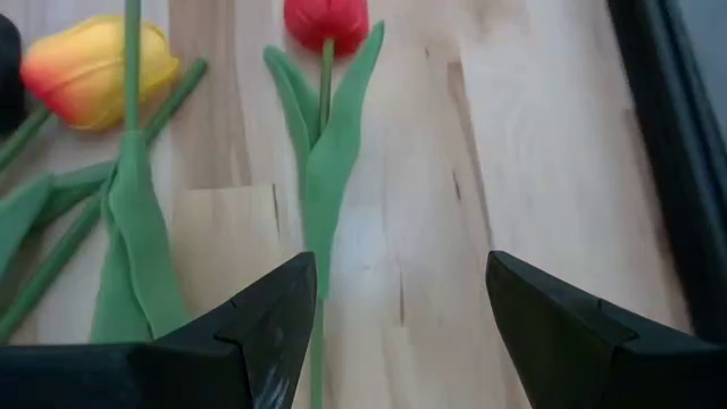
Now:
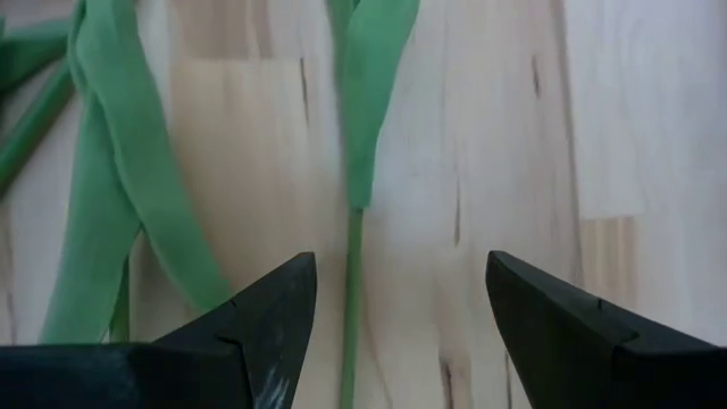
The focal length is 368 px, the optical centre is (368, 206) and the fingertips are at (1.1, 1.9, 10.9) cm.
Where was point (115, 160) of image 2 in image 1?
[130, 277]
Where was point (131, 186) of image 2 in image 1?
[141, 296]
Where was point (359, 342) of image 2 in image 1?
[323, 406]
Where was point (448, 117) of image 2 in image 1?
[389, 221]
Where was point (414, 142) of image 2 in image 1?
[363, 242]
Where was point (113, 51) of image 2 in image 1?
[134, 197]
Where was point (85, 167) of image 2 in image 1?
[106, 285]
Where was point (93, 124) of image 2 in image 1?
[116, 252]
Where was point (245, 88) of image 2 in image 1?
[229, 208]
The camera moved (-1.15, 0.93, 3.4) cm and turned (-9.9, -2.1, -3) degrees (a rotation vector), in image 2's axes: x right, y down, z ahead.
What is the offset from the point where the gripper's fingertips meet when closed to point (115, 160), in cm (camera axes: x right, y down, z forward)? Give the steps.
In image 1: (130, 277)
Lens distortion: small
Corrected for the turn = (130, 277) rotated by (9.9, 2.1, 3) degrees = (150, 200)
Shift in y = 200 - 160 = 40 px
Pixels from centre = 200 - 206 = -6 px
Depth = (focal length * move down - pixels from centre * move ahead) / shift = (368 * 0.93 - (-6) * 3.4) / 40 = (342.24 - (-20.4)) / 40 = 362.64 / 40 = 9.1 cm
Right of the camera = (x - centre x) * depth / focal length = (115 - 368) * 9.1 / 368 = -6.3 cm
Down from the camera = (y - centre y) * depth / focal length = (160 - 206) * 9.1 / 368 = -1.1 cm
Offset = (right, down, depth) - fingertips = (-6.3, -1.1, 9.1) - (1.1, 1.9, 10.9) = (-7.4, -3.0, -1.8) cm
Would closing now pinch that exact spot? no
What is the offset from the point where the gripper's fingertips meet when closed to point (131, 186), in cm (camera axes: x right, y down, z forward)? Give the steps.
In image 1: (141, 296)
Lens distortion: small
Corrected for the turn = (141, 296) rotated by (9.9, 2.1, 3) degrees = (162, 219)
Shift in y = 219 - 186 = 33 px
Pixels from centre = 219 - 206 = 13 px
Depth = (focal length * move down - pixels from centre * move ahead) / shift = (368 * 0.93 - 13 * 3.4) / 33 = (342.24 - 44.2) / 33 = 298.04 / 33 = 9.0 cm
Right of the camera = (x - centre x) * depth / focal length = (131 - 368) * 9.0 / 368 = -5.8 cm
Down from the camera = (y - centre y) * depth / focal length = (186 - 206) * 9.0 / 368 = -0.5 cm
Offset = (right, down, depth) - fingertips = (-5.8, -0.5, 9.0) - (1.1, 1.9, 10.9) = (-6.9, -2.4, -1.9) cm
Would closing now pinch that exact spot? no
